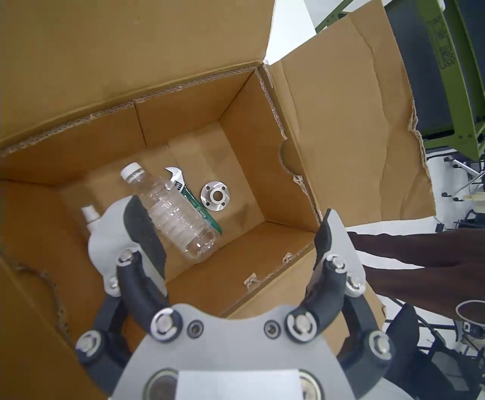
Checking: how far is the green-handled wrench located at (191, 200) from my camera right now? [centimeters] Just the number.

31.1

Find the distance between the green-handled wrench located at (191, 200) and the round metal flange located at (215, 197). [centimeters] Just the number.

4.3

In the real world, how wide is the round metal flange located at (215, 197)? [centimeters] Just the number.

5.3

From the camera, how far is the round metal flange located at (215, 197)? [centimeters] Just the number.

32.7

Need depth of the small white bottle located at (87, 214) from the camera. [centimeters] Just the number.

24.3

